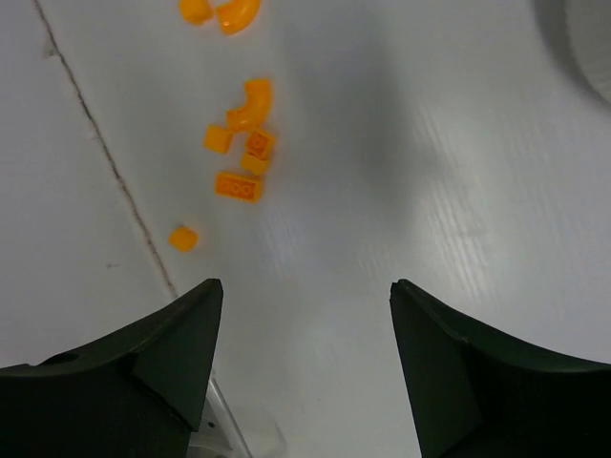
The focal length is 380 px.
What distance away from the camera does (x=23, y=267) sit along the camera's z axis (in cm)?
32.5

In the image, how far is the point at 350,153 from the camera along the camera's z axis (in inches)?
9.89

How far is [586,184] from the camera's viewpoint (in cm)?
22.7

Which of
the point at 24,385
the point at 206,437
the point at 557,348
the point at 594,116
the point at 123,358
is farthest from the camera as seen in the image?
the point at 206,437

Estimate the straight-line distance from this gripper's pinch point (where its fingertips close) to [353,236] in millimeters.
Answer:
123

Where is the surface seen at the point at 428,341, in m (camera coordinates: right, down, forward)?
(0.032, 0.030, 0.105)

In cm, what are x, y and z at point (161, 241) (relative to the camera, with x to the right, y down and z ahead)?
(-12.0, 0.7, 29.9)

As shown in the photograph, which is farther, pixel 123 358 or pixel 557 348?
pixel 557 348

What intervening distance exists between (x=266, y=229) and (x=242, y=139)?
0.066 metres

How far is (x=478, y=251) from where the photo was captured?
0.251 meters

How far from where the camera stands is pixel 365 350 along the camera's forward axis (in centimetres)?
28.9

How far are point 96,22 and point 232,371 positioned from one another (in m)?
0.286

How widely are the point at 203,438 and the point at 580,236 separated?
33.1cm

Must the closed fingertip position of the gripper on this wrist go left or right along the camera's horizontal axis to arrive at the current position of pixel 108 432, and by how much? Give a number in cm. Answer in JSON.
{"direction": "left", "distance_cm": 3.3}

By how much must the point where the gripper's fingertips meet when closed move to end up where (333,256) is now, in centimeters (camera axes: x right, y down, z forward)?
(1.8, -0.5, 12.4)

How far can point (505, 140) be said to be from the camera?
0.230m

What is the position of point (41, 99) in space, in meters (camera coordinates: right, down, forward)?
(-0.203, -0.101, 0.279)

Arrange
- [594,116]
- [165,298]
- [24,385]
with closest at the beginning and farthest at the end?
[24,385] → [594,116] → [165,298]

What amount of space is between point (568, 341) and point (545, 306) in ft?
0.100

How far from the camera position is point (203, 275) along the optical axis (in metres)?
0.300

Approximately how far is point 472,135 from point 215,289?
0.605 ft

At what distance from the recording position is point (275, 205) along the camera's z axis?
0.892 ft

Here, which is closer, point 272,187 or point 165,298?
point 272,187

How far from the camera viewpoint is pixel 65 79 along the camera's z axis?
27.3cm

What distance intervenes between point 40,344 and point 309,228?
28.4cm

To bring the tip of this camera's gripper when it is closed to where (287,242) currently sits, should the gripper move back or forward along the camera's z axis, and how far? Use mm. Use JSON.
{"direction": "forward", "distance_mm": 129}

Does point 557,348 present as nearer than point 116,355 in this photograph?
No
